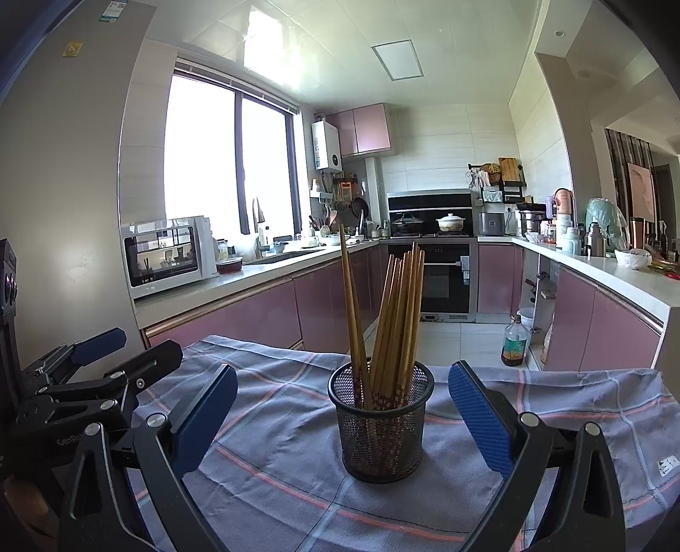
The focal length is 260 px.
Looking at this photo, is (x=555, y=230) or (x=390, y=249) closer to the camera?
(x=555, y=230)

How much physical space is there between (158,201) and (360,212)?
2.105m

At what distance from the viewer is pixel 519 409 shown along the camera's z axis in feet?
0.771

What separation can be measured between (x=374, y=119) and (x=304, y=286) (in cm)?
213.7

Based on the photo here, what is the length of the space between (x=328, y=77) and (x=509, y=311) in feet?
8.508

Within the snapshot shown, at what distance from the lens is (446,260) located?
2.143m

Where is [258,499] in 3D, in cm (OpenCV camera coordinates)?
(-7.7, 19.0, 17.6)

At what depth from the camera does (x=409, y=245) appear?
2.258 meters

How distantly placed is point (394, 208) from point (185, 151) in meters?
2.067

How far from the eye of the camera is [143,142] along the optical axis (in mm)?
847

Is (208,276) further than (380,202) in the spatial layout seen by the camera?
No

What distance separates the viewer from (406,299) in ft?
0.809

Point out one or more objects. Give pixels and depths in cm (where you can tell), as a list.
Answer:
- bottle (514, 342): 138.0 cm
- black mesh cup (381, 424)
- checked cloth (276, 445): 25.0 cm

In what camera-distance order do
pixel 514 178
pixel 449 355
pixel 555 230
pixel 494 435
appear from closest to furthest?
pixel 494 435 < pixel 555 230 < pixel 449 355 < pixel 514 178

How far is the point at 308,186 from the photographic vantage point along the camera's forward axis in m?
2.304

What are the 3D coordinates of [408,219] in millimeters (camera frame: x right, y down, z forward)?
(647, -722, 2390)

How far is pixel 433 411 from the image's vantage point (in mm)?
277

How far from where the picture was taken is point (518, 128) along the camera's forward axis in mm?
1763
